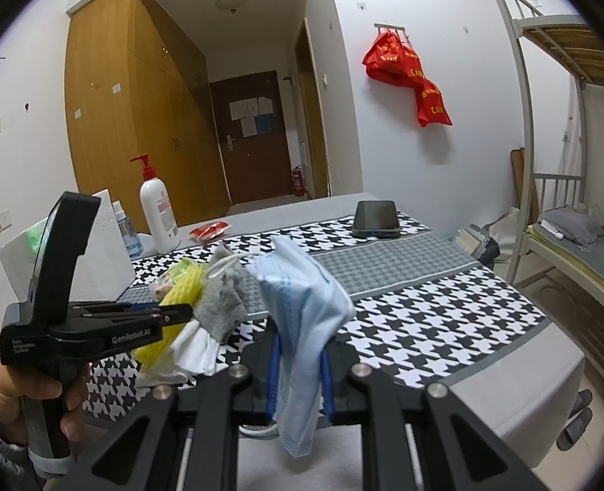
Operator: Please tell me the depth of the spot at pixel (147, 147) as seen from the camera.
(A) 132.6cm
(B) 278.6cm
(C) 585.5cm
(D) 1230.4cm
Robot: A
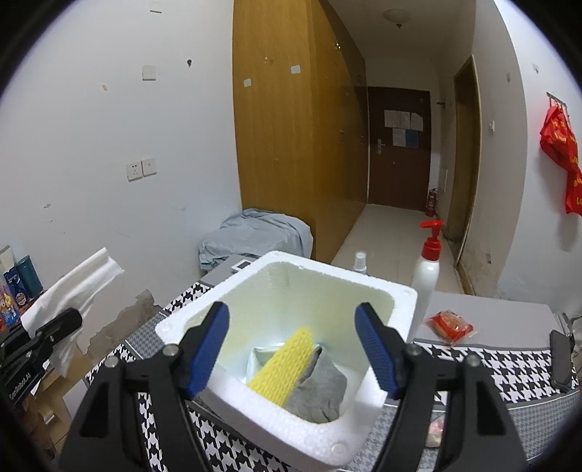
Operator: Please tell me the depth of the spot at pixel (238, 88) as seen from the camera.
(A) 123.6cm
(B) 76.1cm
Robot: A
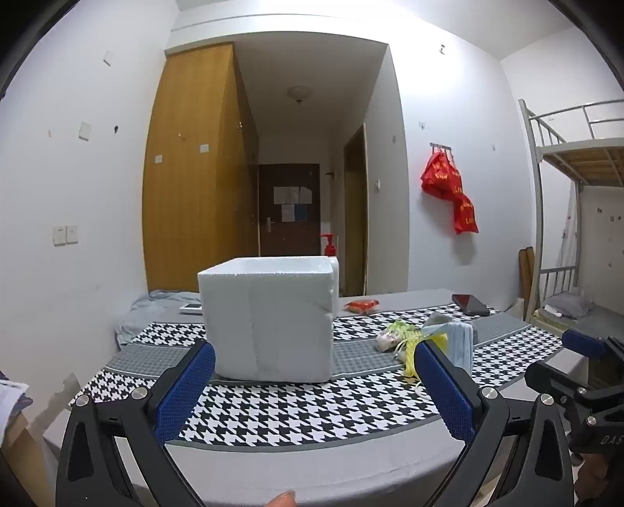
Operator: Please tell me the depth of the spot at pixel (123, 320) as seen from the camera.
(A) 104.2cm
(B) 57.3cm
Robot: A
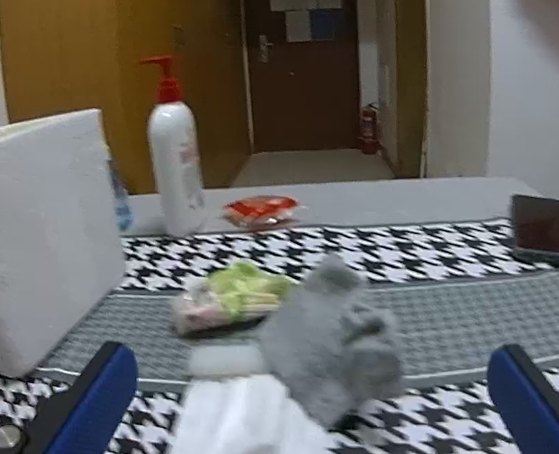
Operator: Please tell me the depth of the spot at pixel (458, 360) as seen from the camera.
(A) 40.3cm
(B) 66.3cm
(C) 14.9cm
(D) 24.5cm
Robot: D
